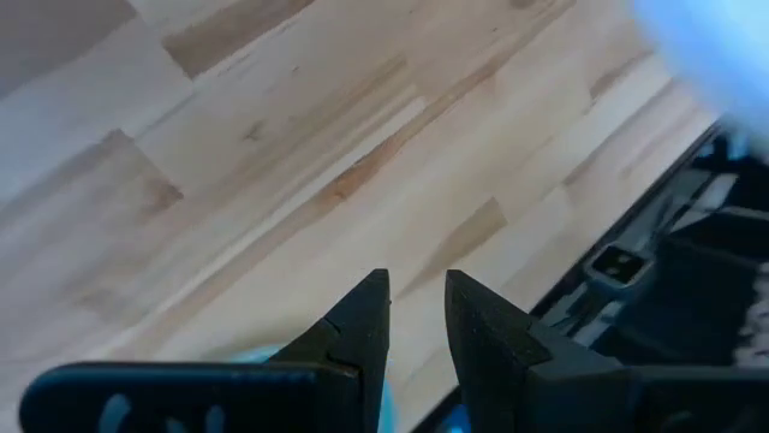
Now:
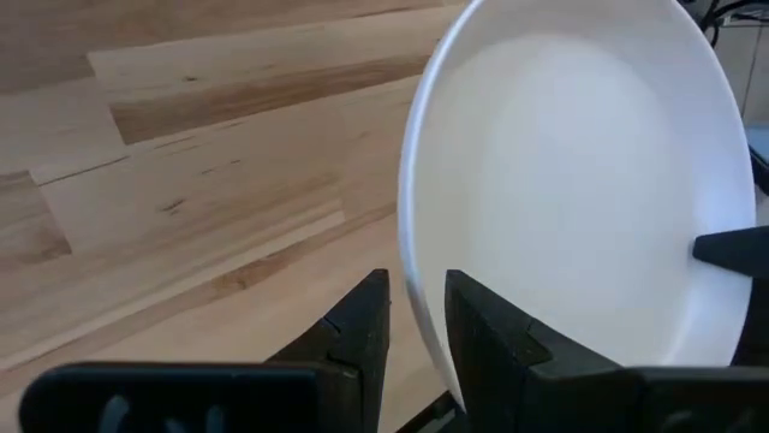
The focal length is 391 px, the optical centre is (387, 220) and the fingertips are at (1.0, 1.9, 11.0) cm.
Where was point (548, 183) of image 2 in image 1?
out of view
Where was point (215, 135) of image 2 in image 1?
[270, 45]
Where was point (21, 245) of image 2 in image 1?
[141, 199]
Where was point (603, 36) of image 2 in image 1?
out of view
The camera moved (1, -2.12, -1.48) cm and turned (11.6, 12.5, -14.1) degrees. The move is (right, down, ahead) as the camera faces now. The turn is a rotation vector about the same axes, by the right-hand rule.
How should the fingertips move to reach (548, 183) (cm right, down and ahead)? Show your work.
In image 1: out of view, so can't triangulate
Depth by eye ~ 15.5 cm
Right of the camera = (x - centre x) * depth / focal length = (548 - 387) * 15.5 / 391 = 6.4 cm
Down from the camera = (y - centre y) * depth / focal length = (183 - 220) * 15.5 / 391 = -1.5 cm
From the fingertips = (right, down, depth) - fingertips = (6.4, -1.5, 15.5) - (1.0, 1.9, 11.0) = (5.4, -3.4, 4.5) cm
Between the fingers? no
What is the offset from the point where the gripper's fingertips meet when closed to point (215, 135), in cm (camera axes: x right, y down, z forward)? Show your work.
In image 1: (270, 45)
Lens distortion: small
Corrected for the turn = (270, 45) rotated by (-11.6, -12.5, 14.1) degrees = (222, 90)
Parallax in y = 90 - 135 = -45 px
Pixels from centre = 90 - 220 = -130 px
Depth = (focal length * move down - pixels from centre * move ahead) / parallax = (391 * (-2.12) - (-130) * (-1.48)) / (-45) = (-828.92 - 192.4) / (-45) = -1021.32 / (-45) = 22.7 cm
Right of the camera = (x - centre x) * depth / focal length = (215 - 387) * 22.7 / 391 = -10.0 cm
Down from the camera = (y - centre y) * depth / focal length = (135 - 220) * 22.7 / 391 = -4.9 cm
From the fingertips = (right, down, depth) - fingertips = (-10.0, -4.9, 22.7) - (1.0, 1.9, 11.0) = (-11.0, -6.8, 11.7) cm
Between the fingers? no
